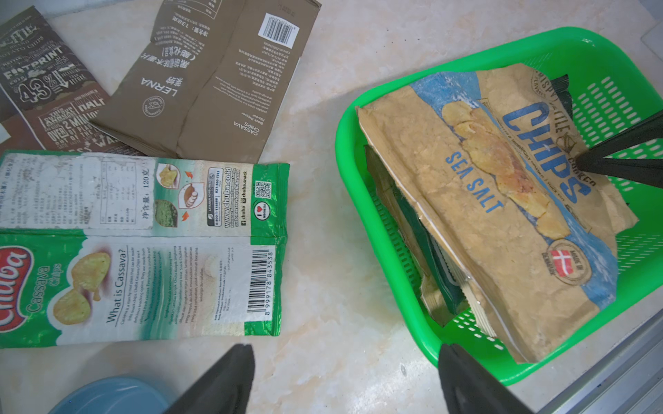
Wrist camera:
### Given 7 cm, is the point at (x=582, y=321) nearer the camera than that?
no

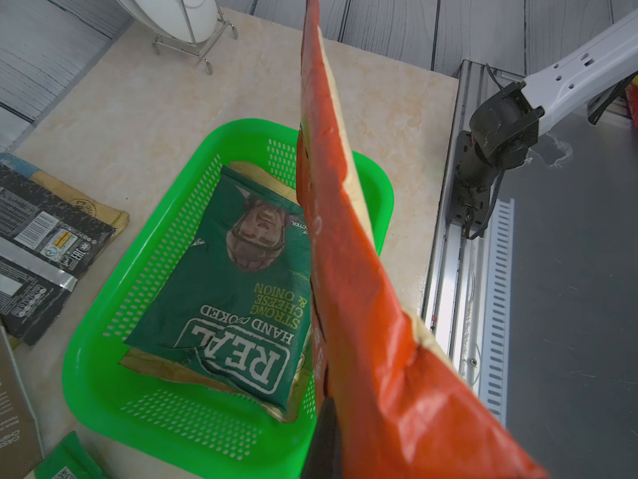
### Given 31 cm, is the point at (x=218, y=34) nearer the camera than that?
no

